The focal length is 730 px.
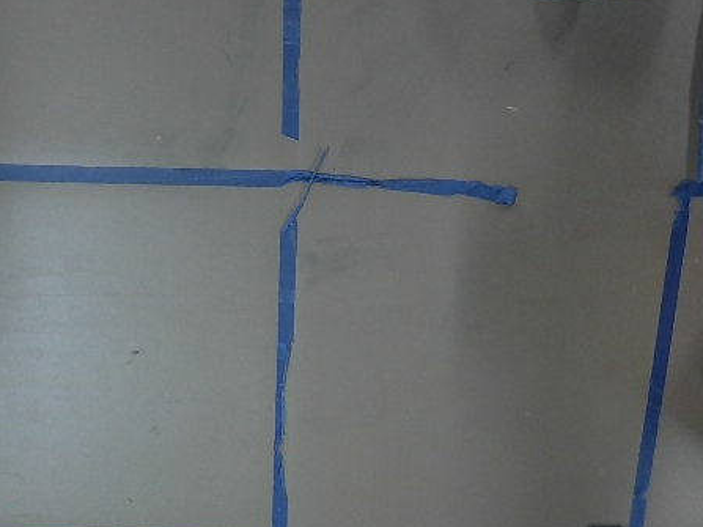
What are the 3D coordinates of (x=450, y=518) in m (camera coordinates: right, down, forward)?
(0.066, 0.171, 0.488)

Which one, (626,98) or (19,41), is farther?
(626,98)

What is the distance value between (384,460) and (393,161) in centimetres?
19.4

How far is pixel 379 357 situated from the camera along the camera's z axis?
1.512 feet

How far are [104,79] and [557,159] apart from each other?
0.886 feet

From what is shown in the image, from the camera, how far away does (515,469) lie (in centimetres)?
48.4

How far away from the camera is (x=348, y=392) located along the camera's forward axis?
18.28 inches

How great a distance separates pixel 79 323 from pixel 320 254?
155 millimetres

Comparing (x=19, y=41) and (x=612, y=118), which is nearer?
(x=19, y=41)

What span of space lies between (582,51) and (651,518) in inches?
12.23

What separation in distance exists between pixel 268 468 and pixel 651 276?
0.892 ft

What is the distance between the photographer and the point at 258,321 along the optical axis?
0.450 metres

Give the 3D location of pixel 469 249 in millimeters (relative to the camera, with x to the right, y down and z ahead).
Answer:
(72, -9, 451)

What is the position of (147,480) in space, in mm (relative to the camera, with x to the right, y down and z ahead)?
(-134, 142, 467)

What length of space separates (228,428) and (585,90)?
301 mm

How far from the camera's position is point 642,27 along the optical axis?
432 millimetres

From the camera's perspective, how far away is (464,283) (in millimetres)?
455

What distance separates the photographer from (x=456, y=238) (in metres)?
0.449

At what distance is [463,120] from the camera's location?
0.434 metres

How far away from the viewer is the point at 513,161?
1.449 ft

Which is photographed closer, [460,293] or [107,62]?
[107,62]
